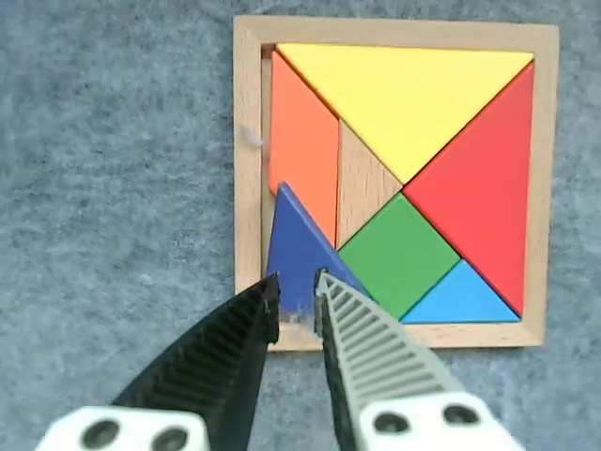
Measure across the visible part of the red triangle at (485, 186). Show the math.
Actual span ≈ 4.5 cm
Edge pixels: (409, 183), (527, 188)
Span in the image = √((527 - 409)² + (188 - 183)²) = 118 px
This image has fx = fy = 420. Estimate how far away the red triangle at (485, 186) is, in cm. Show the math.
Depth = focal length · actual span / span in the image = 420 · 4.5 / 118 = 16.0 cm
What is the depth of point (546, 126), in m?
0.160
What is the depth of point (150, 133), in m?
0.161
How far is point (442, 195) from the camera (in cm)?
15.8
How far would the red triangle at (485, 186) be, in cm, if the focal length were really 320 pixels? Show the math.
Depth = focal length · actual span / span in the image = 320 · 4.5 / 118 = 12.2 cm
